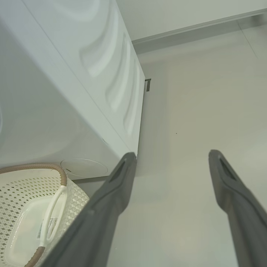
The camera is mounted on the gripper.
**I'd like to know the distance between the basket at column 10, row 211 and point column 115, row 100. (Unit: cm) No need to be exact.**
41 cm

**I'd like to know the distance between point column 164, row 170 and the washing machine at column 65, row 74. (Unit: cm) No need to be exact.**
33 cm

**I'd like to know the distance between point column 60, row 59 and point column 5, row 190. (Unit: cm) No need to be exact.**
41 cm

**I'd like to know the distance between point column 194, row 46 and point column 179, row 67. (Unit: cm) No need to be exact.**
15 cm

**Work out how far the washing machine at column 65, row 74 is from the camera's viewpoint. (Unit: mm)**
312 mm

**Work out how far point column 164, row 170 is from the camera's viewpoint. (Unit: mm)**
493 mm

